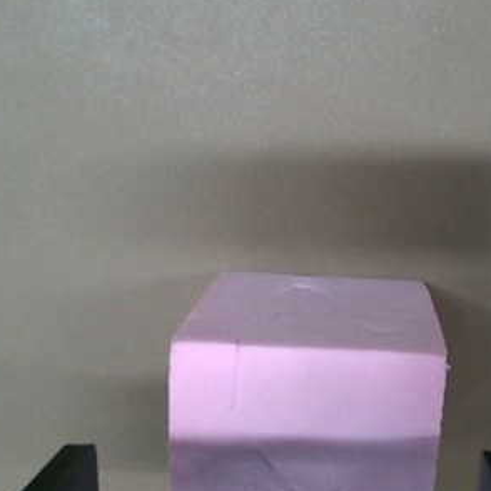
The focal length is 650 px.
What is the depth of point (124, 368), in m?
0.214
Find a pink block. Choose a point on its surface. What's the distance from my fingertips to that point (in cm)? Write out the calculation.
Where the fingertips would meet: pixel (288, 484), depth ≈ 16.4 cm
Pink block: pixel (308, 381), depth ≈ 14.8 cm
Forward = object depth − fingertip depth = 14.8 − 16.4 = -1.6 cm
Right of the fingertips ≈ 0.6 cm
Down from the fingertips ≈ -3.0 cm
Total distance = √(forward² + right² + down²) = √((-1.6)² + 0.6² + (-3.0)²) = 3.5 cm
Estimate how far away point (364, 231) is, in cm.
20.2
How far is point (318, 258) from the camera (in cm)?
20.4
